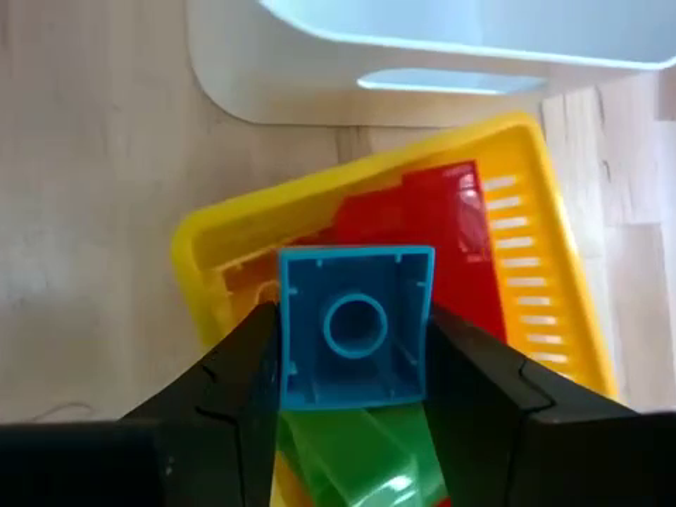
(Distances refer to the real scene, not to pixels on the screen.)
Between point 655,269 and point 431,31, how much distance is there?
6.81 inches

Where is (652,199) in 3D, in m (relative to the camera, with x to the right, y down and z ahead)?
(0.166, -0.029, 0.249)

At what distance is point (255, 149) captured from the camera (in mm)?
163

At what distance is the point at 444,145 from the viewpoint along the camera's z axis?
119 millimetres

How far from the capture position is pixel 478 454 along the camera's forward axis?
0.074 meters

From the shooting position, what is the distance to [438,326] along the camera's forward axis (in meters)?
0.091

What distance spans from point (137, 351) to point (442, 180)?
0.354 ft

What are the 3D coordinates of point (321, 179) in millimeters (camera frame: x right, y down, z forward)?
(-4, -17, 108)

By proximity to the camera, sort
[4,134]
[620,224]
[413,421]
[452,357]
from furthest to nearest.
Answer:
1. [620,224]
2. [4,134]
3. [413,421]
4. [452,357]

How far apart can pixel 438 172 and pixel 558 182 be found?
0.449 feet

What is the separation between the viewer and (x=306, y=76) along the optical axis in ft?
0.363

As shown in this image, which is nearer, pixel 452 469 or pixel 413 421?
pixel 452 469

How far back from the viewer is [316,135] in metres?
0.172

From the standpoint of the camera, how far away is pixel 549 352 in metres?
0.156

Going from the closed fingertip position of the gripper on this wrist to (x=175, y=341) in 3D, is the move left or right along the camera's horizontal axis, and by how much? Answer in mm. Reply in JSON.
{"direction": "left", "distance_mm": 59}

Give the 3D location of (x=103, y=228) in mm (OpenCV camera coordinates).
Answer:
(-75, -8, 142)

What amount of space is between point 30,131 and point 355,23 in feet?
0.392

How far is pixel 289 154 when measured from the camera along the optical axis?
168mm

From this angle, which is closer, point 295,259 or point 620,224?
point 295,259

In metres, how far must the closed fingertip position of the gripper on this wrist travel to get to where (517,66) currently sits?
0.073

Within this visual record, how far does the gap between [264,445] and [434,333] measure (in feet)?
0.125

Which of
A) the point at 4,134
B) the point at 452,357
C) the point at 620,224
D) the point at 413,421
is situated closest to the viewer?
the point at 452,357

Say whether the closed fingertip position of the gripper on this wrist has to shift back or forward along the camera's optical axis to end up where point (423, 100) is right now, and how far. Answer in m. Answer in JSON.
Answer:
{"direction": "forward", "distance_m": 0.034}

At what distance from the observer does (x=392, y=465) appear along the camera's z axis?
3.75 inches

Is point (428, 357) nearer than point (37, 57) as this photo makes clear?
Yes

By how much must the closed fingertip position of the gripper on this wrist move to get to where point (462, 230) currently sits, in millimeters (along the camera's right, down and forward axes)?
(25, -24, 3)

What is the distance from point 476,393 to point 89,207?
126mm
